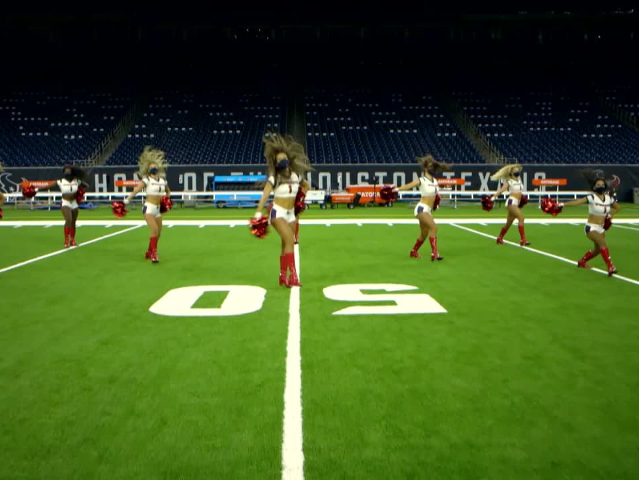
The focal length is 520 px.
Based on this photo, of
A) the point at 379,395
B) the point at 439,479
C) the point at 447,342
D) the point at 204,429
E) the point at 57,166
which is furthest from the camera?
the point at 57,166

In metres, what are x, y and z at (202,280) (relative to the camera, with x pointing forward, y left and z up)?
(8.93, 2.04, -0.70)

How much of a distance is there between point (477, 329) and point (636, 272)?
219 inches

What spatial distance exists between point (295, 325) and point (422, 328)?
4.80 feet

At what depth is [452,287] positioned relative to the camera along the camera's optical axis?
27.7ft

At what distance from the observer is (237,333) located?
582cm

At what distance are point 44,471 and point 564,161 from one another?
37.9 m

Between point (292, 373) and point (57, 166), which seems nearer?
point (292, 373)

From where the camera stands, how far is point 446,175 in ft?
115

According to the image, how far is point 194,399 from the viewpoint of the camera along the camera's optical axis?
400cm

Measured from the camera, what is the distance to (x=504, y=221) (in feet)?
70.2

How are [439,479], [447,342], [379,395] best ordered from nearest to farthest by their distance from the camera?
[439,479]
[379,395]
[447,342]

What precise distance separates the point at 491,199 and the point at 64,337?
10.8m

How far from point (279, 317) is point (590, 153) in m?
36.3

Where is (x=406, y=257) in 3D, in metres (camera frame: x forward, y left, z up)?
(11.68, -1.92, -0.38)

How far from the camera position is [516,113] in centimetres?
4228

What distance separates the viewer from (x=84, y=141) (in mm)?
37230

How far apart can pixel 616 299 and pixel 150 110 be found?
4081cm

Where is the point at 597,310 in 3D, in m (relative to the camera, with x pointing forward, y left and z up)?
(6.95, -3.61, -0.91)

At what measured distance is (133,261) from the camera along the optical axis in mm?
10995

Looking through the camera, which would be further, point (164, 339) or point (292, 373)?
point (164, 339)

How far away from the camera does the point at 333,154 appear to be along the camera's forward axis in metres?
35.9
